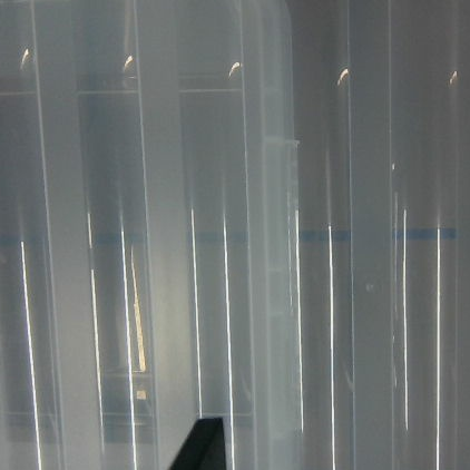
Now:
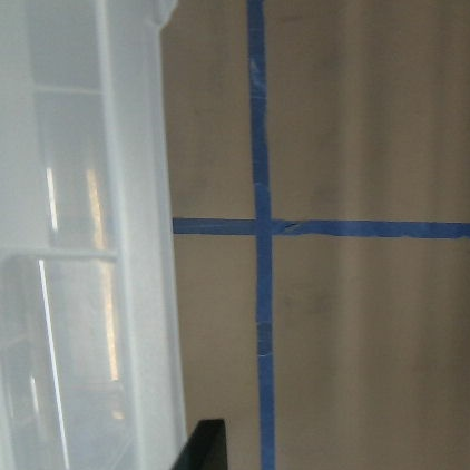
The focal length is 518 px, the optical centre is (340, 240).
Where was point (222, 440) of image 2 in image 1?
on the gripper
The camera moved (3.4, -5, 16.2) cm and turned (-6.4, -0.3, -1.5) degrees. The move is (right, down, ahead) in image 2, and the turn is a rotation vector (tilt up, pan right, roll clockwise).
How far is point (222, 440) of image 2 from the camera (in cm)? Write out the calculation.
Same point in image 1: it moves with the camera, so can't triangulate
Depth: about 14.1 cm
